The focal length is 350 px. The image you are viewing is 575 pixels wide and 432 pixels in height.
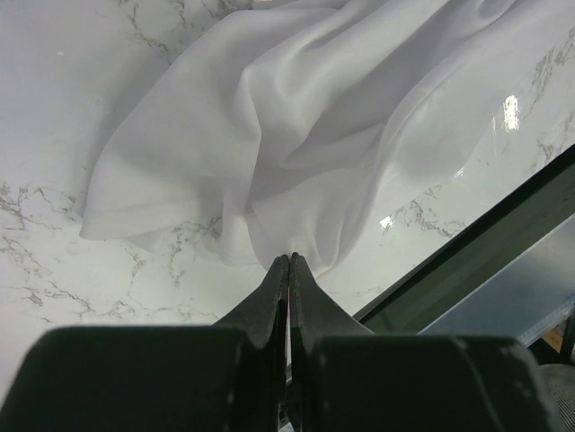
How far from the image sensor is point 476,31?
0.734 feet

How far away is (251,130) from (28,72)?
110mm

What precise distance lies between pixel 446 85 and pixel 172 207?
0.201 m

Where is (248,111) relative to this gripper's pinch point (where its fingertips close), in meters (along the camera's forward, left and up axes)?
(0.044, 0.023, 0.077)

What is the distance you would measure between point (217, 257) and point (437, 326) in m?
0.394

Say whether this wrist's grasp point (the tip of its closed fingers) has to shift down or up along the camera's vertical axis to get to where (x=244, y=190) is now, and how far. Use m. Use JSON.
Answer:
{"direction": "up", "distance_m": 0.036}

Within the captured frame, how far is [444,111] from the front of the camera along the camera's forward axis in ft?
0.842

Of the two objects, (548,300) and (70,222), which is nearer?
(70,222)

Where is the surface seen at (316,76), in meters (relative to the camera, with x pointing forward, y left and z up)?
(0.199, -0.014, 0.079)

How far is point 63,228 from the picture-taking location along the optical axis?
0.711 ft

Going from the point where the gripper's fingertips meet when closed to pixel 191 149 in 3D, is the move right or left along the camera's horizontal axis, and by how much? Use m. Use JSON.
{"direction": "left", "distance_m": 0.057}

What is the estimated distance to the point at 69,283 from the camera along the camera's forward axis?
240 mm

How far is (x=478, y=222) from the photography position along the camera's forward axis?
0.423 m

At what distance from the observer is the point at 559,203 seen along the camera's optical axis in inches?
18.57

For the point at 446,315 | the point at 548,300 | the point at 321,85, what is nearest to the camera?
the point at 321,85

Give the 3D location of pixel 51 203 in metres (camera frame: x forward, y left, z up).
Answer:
(0.206, 0.142, 0.008)

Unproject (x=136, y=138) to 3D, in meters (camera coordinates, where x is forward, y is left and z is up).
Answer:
(0.192, 0.086, 0.043)

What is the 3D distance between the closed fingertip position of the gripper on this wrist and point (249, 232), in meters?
0.104

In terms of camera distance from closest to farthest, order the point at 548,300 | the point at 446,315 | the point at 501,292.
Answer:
1. the point at 446,315
2. the point at 501,292
3. the point at 548,300

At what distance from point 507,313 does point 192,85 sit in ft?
2.201

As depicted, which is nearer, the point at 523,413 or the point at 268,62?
the point at 523,413

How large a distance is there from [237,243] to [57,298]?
130 millimetres

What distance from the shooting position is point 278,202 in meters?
0.248

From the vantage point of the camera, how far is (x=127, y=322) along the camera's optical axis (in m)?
0.281

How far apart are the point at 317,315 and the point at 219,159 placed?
0.148 meters

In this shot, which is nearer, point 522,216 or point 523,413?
point 523,413

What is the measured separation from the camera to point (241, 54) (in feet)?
0.610
